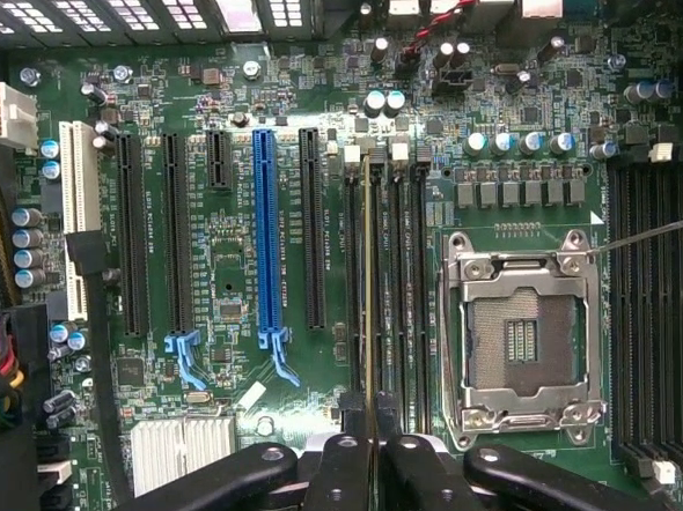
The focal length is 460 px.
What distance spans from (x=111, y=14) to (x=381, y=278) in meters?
0.157

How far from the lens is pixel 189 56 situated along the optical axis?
0.208 metres

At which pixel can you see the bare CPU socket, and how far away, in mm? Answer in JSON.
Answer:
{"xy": [524, 343], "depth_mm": 214}

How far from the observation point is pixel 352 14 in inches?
8.16

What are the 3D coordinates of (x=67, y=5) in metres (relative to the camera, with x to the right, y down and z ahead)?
(-0.105, -0.096, 0.172)

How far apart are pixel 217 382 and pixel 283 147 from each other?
113 millimetres

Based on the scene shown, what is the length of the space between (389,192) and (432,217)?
0.93 inches

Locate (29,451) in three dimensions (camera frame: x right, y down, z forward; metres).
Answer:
(-0.128, 0.081, 0.185)

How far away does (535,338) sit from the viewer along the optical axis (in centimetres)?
21.4

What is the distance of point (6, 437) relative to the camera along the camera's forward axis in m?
0.175

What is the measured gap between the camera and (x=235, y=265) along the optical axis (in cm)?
21.1

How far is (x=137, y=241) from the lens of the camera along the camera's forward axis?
20.6 centimetres

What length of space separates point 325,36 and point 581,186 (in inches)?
5.37

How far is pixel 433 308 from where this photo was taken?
213 mm

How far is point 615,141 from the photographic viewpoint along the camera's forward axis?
0.215m

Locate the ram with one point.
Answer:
(368, 295)
